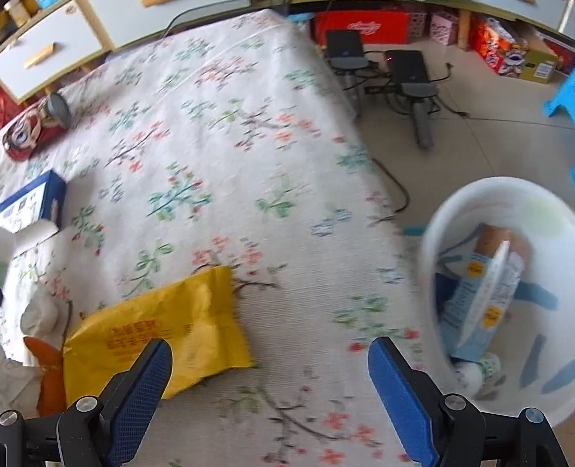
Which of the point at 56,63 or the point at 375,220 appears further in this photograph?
the point at 56,63

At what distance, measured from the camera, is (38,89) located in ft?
2.015

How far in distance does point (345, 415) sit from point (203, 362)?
0.076 metres

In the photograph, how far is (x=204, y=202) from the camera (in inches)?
7.65

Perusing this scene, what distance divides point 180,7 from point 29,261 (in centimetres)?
66.4

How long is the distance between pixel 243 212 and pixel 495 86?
0.919 meters

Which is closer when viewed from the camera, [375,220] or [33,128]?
[375,220]

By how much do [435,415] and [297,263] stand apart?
115mm

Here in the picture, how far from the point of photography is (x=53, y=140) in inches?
10.31

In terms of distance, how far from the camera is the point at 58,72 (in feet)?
1.960

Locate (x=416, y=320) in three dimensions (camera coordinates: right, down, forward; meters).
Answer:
(0.069, 0.045, 0.147)

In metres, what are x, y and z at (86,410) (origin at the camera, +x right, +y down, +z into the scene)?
(-0.054, 0.047, 0.058)

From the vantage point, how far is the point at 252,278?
167 mm

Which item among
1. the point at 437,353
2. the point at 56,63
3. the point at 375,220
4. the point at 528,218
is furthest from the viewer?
the point at 56,63

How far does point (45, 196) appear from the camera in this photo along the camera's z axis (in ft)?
0.633

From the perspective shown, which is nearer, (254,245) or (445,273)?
(254,245)

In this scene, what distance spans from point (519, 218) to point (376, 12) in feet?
2.540

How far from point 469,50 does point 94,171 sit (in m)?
1.109

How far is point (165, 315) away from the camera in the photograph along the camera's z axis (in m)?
0.149

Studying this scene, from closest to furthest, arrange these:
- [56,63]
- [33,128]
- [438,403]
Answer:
[438,403]
[33,128]
[56,63]

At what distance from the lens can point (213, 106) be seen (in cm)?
23.5

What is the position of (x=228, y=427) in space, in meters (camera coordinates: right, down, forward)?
(-0.030, 0.100, 0.132)

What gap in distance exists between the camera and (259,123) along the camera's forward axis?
218 mm
